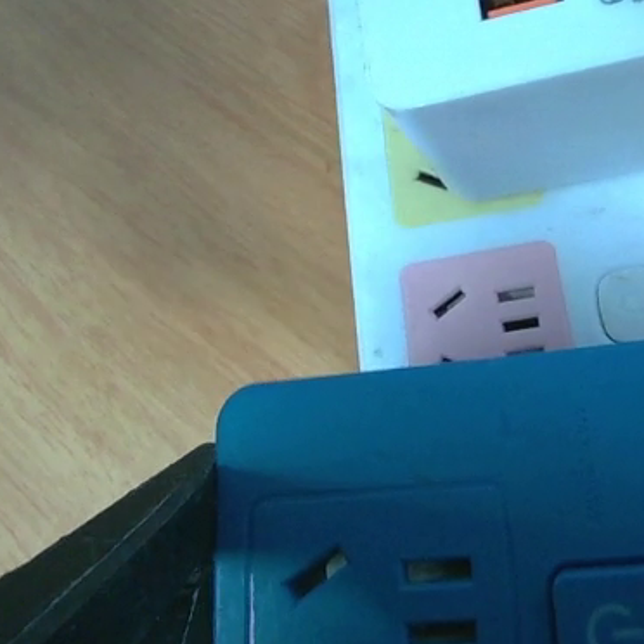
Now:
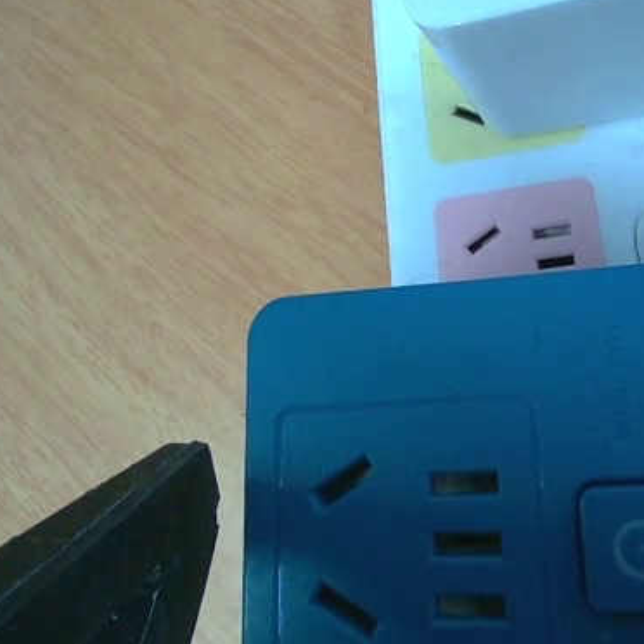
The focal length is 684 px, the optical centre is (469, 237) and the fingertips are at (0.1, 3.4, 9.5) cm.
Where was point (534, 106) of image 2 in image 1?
[495, 174]
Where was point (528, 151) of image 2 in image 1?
[491, 215]
